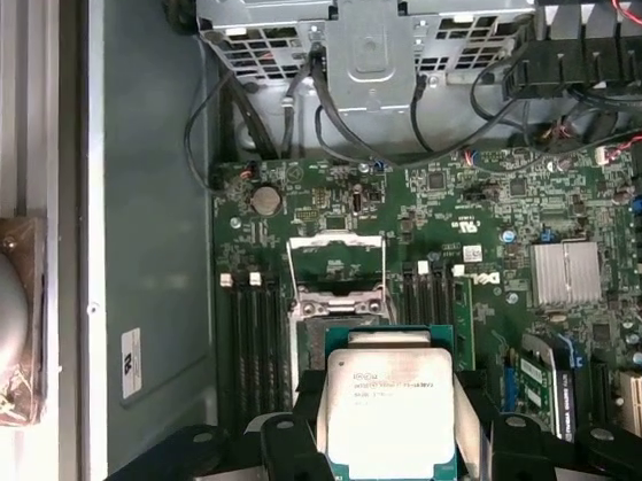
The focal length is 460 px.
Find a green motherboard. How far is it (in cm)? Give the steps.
Pixel: (457, 257)
Edge pixels: (217, 298), (639, 283)
Size in pixels = sqrt((639 - 217)^2 + (298 - 283)^2) = 422 px
True size: about 30.1 cm
Depth = focal length * true size / size in pixels = 460 * 30.1 / 422 = 32.8 cm
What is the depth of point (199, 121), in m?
0.314
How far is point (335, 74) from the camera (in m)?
0.253
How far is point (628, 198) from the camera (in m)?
0.324
